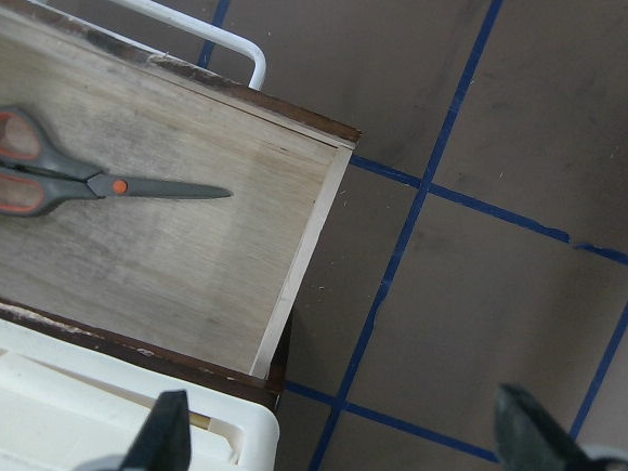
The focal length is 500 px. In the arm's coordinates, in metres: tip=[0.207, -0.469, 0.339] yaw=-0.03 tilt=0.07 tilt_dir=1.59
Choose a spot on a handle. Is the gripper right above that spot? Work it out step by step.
Handle: at (9, 192)
Spot straight below the gripper: (317, 264)
Error right in the picture ≈ -0.231 m
Error up in the picture ≈ 0.075 m
Picture right, in the arm's axes = (cos(yaw), sin(yaw)) = (cos(-0.03), sin(-0.03)) = (1.000, -0.030)
Picture up, in the arm's axes = (-sin(yaw), cos(yaw)) = (0.030, 1.000)
Move = error right · picture right + error up · picture up = -0.231 · (1.000, -0.030) + 0.075 · (0.030, 1.000) = (-0.229, 0.082) m
Goal = tip + move = (0.207, -0.469) + (-0.229, 0.082) = (-0.022, -0.387) m
Length of the move = √((-0.229)² + 0.082²) = 0.243 m
Lined up (within 0.02 m)? 0.243 ≥ 0.02, so no
